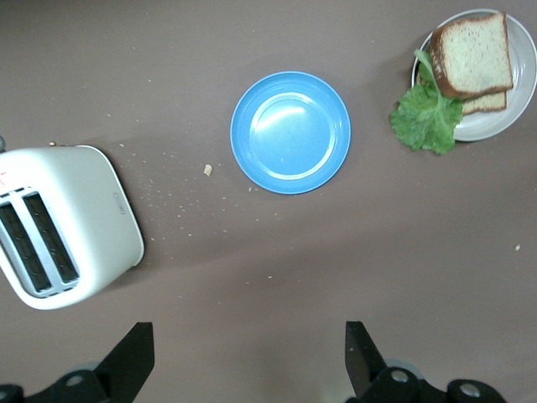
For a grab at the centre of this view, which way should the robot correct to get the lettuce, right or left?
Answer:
right
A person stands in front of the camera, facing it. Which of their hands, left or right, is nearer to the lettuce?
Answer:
left
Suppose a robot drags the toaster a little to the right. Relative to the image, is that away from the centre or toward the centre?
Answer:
toward the centre
